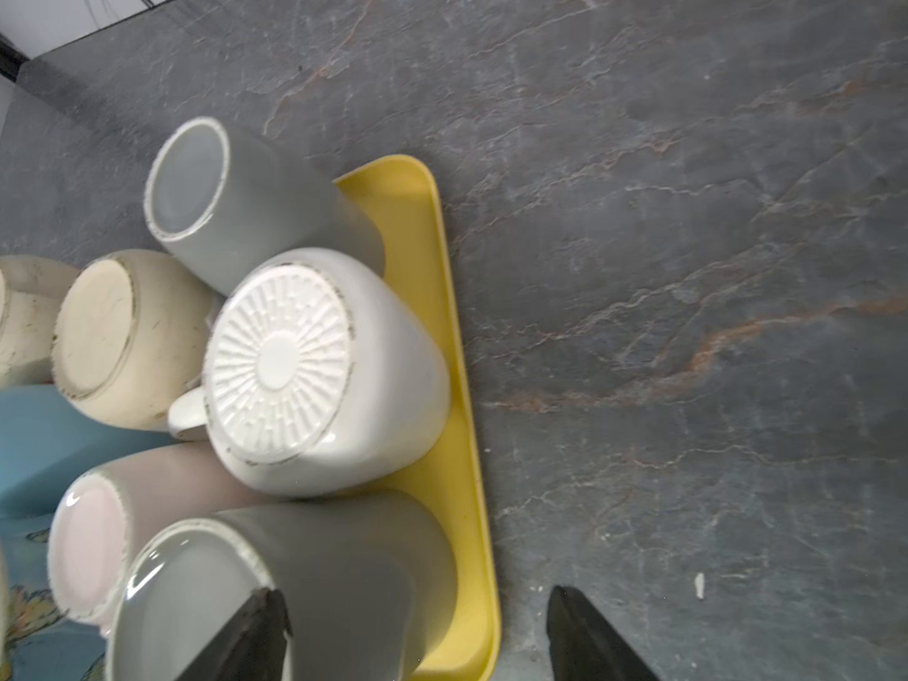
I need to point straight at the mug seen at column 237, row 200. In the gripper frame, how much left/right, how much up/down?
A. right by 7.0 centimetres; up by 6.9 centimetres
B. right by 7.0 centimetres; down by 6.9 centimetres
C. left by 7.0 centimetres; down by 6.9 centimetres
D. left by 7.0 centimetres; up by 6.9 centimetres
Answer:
D
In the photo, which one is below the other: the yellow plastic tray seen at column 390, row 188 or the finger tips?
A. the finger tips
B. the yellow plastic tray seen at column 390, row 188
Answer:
A
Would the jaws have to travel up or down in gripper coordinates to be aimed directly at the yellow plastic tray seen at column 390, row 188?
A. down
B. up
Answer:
B
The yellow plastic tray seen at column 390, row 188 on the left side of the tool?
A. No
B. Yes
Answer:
B
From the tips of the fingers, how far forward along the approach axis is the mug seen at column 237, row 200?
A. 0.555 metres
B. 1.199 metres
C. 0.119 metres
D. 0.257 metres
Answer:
C
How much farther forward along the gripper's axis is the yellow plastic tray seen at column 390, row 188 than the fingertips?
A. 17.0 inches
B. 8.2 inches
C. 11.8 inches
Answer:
B
